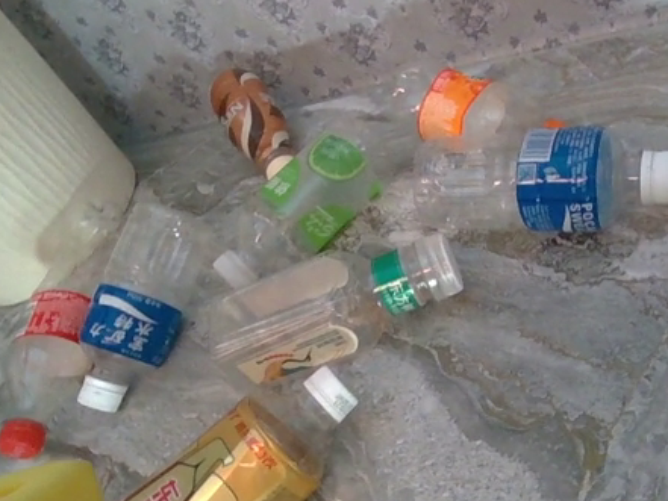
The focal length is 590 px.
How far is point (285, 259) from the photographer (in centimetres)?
45.7

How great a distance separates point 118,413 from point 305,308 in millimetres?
196

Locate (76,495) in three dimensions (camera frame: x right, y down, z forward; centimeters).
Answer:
(-3.8, 3.7, 9.1)

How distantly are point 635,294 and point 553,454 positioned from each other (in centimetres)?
10.5

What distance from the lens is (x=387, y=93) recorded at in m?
0.572

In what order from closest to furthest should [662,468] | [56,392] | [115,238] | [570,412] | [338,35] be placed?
[662,468]
[570,412]
[56,392]
[338,35]
[115,238]

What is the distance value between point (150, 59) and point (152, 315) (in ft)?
1.153

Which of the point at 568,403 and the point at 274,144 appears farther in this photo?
the point at 274,144

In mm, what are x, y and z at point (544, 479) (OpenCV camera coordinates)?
(106, 115, 287)

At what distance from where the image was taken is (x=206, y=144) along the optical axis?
0.672 m

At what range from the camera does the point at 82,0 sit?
2.106 ft

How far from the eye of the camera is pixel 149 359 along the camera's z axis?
1.496 ft

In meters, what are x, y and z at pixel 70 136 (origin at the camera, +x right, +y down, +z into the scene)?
(-0.258, -0.112, 0.606)

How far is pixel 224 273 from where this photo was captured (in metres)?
0.450

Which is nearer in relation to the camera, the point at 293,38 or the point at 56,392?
the point at 56,392

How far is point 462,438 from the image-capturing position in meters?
0.321

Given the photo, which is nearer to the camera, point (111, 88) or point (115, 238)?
point (115, 238)

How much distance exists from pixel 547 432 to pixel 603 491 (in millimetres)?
40

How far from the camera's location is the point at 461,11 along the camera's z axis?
52.8 cm

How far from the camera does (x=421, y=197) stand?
1.369 feet

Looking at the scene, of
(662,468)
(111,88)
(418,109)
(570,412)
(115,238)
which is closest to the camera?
(662,468)

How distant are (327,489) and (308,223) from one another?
0.191m

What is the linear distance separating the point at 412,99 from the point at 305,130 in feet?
0.545
